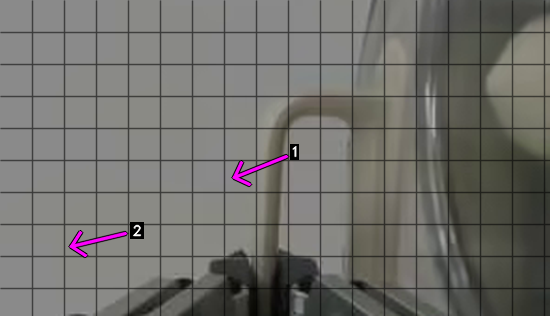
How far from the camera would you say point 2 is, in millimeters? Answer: 495
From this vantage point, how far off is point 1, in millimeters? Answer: 510
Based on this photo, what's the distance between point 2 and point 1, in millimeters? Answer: 145
